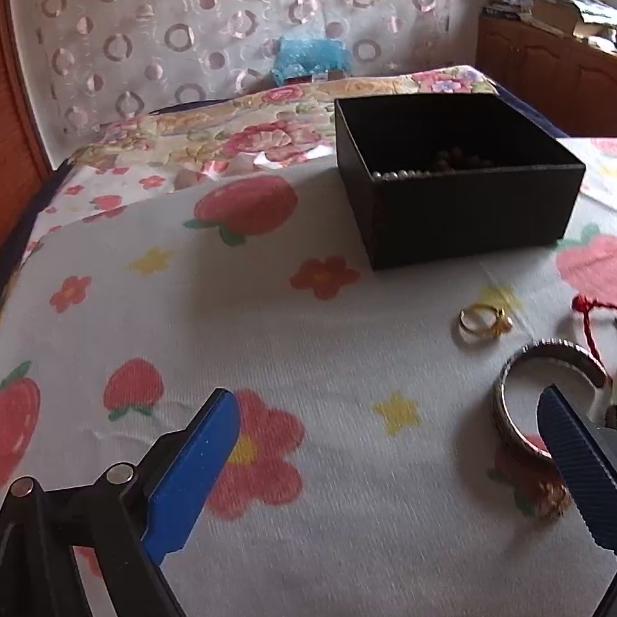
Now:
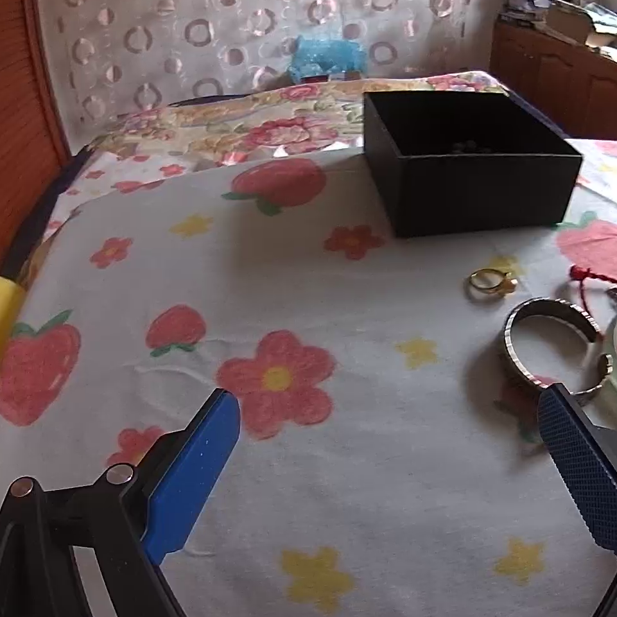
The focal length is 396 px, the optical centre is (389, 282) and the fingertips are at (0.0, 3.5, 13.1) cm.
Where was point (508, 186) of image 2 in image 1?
[499, 205]
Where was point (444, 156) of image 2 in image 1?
[423, 175]
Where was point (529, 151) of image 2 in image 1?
[525, 163]
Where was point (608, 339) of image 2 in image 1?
out of view
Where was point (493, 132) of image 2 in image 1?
[482, 136]
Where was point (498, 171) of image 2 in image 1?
[486, 189]
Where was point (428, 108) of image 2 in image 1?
[409, 113]
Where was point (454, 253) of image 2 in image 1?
[441, 285]
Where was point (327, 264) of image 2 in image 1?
[295, 306]
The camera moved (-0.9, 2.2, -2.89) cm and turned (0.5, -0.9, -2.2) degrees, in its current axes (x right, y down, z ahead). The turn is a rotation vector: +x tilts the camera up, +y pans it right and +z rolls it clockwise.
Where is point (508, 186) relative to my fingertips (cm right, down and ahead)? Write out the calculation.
In image 1: (499, 205)
Lens distortion: too large to triangulate
Depth by eye ≈ 22.9 cm
Right of the camera ≈ 7.2 cm
Down from the camera ≈ -5.8 cm
From the fingertips = (right, down, depth) - fingertips = (7.2, -5.8, 22.9) - (0.0, 3.5, 13.1) = (7.2, -9.3, 9.8) cm
Would the fingertips close on that exact spot? no
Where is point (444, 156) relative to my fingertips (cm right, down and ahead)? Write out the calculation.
In image 1: (423, 175)
Lens distortion: too large to triangulate
Depth by eye ≈ 20.6 cm
Right of the camera ≈ 3.0 cm
Down from the camera ≈ -6.8 cm
From the fingertips = (right, down, depth) - fingertips = (3.0, -6.8, 20.6) - (0.0, 3.5, 13.1) = (3.0, -10.3, 7.5) cm
Would the fingertips close on that exact spot? no
